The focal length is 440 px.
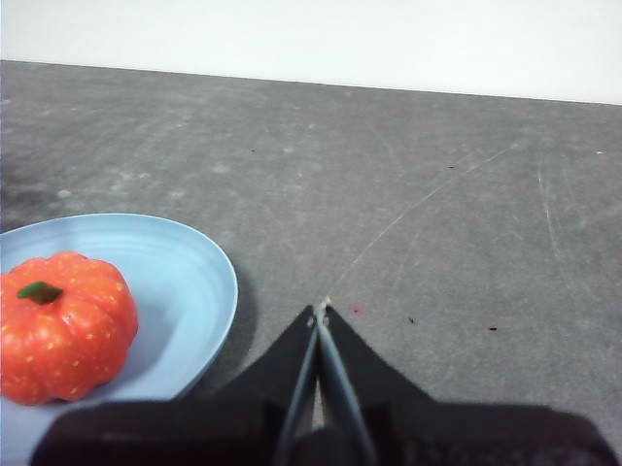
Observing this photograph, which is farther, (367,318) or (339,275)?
(339,275)

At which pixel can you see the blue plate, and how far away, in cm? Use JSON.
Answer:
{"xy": [186, 282], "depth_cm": 30.5}

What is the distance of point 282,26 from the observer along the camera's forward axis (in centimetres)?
69.4

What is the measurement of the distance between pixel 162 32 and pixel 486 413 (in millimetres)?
801

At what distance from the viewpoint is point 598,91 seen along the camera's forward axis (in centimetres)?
68.5

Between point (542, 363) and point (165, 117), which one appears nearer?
point (542, 363)

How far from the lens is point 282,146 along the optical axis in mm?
513

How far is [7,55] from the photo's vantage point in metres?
0.771

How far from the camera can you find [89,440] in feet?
0.168

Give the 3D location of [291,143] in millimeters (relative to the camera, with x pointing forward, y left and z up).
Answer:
(522, 33, 106)

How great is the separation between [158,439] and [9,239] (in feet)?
1.063

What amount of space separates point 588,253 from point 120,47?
2.460 ft

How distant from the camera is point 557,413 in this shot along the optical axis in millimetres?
57

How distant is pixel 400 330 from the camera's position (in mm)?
283

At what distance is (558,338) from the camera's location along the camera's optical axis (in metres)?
0.282

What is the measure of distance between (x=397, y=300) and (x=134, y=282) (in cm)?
18.4

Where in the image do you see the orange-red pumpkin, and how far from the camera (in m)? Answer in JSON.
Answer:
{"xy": [61, 327], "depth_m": 0.201}

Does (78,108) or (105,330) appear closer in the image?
(105,330)

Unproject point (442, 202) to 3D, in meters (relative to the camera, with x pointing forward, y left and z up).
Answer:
(0.420, -0.119, 0.028)
